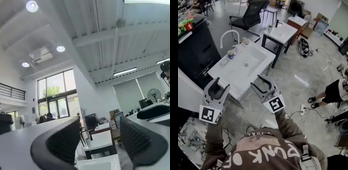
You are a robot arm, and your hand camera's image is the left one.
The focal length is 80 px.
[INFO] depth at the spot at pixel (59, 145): 7 cm
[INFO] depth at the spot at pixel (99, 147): 110 cm
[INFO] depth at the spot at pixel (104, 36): 173 cm
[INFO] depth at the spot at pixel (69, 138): 8 cm
